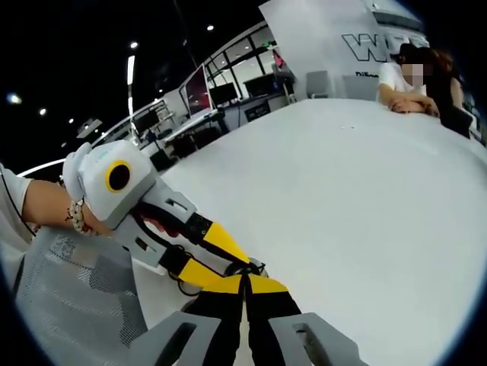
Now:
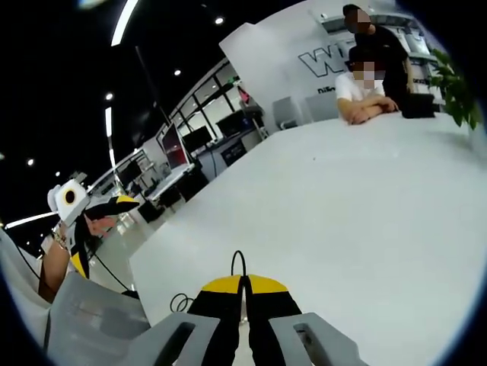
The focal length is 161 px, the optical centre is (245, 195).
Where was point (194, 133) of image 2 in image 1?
[220, 87]
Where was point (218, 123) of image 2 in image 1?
[245, 83]
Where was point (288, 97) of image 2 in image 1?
[324, 71]
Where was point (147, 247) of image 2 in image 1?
hidden
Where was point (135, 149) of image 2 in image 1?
[155, 99]
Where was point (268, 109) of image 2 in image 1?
[300, 78]
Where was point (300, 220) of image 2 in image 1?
[336, 183]
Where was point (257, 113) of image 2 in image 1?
[289, 79]
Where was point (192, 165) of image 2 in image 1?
[215, 110]
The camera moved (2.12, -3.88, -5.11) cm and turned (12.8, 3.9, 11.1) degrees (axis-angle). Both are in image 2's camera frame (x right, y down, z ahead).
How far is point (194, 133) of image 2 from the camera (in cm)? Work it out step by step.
Same point in image 1: (220, 87)
Lens distortion: too large to triangulate
Estimated depth ≈ 260.9 cm
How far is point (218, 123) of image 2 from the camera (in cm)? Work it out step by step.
Same point in image 1: (245, 83)
Lens distortion: too large to triangulate
Estimated depth ≈ 333.5 cm
